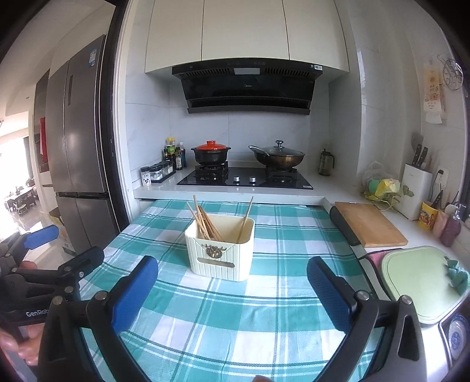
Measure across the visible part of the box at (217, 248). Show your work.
Actual size ≈ 17.7 cm
Edge pixels: (215, 277), (221, 214)
Size in pixels = √((221 − 215)² + (277 − 214)²) = 63 px
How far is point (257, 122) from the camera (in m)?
1.243
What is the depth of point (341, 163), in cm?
100.4
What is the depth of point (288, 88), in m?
0.972
